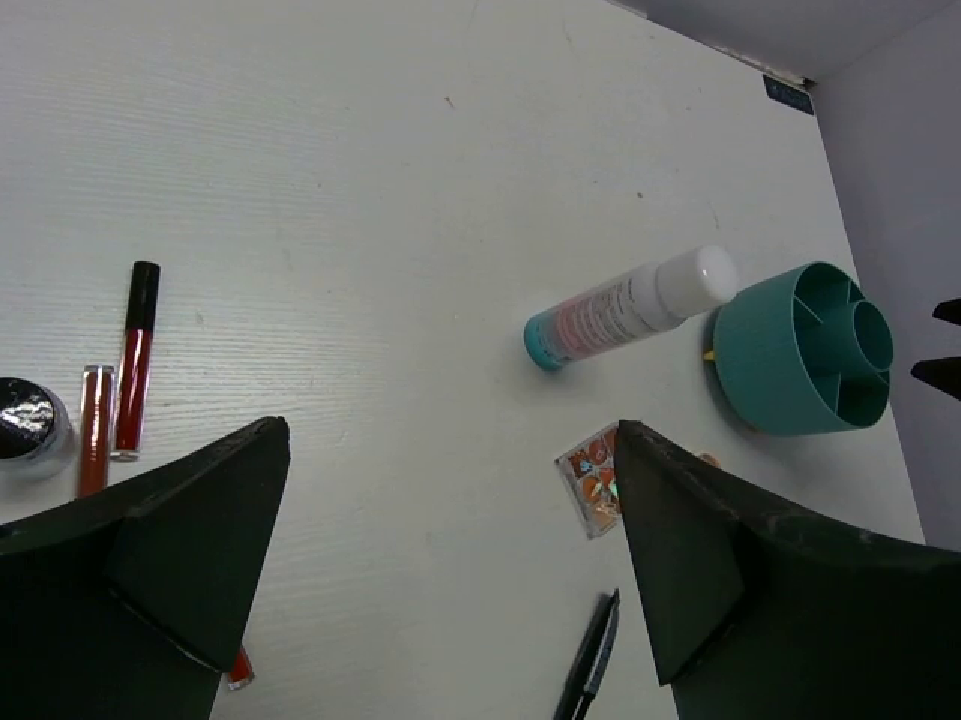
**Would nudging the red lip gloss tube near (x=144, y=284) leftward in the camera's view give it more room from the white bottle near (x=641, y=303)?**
yes

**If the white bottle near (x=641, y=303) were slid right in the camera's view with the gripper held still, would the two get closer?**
no

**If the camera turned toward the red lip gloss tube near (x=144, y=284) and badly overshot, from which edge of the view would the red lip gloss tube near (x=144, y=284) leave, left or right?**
right

